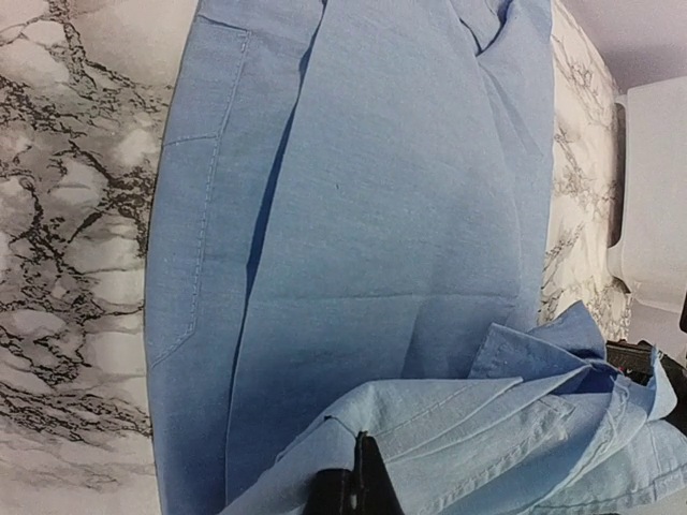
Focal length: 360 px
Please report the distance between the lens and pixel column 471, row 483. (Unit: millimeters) The camera is 141mm from pixel column 471, row 483.
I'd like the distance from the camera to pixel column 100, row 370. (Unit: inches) About 4.2in.
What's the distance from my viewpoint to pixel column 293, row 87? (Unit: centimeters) About 13.8cm from the camera.
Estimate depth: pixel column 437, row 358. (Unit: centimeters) The depth is 19.6cm.
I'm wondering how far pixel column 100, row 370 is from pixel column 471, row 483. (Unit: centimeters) About 16.5cm apart.
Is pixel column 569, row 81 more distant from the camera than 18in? no
